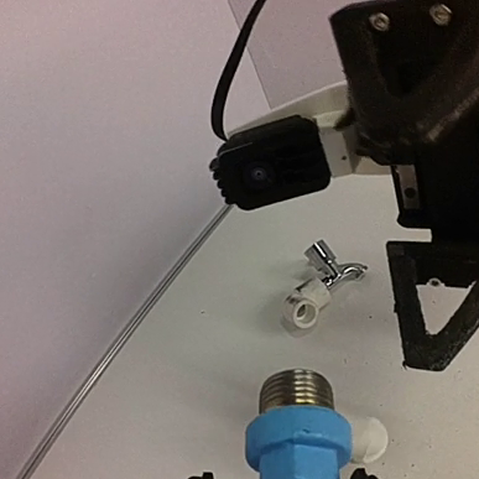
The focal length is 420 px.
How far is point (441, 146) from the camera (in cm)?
17.1
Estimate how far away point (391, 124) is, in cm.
8.8
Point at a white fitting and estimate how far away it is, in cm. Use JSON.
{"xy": [303, 306], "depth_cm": 49.4}
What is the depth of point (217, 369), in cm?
50.1
